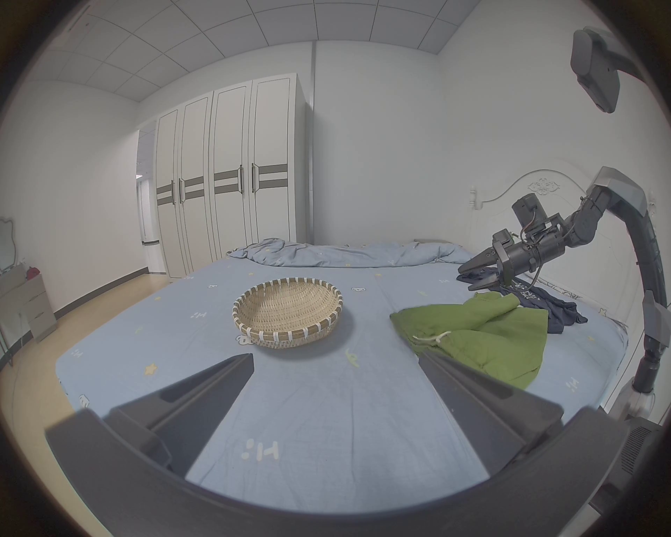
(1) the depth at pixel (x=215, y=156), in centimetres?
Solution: That's 123.3 centimetres.
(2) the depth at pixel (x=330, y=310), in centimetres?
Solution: That's 47.1 centimetres.
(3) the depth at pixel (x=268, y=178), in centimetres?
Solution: That's 131.0 centimetres.
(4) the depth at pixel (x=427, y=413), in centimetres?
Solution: That's 21.7 centimetres.
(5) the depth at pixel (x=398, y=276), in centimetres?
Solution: That's 81.8 centimetres.
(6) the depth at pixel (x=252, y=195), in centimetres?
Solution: That's 135.0 centimetres.
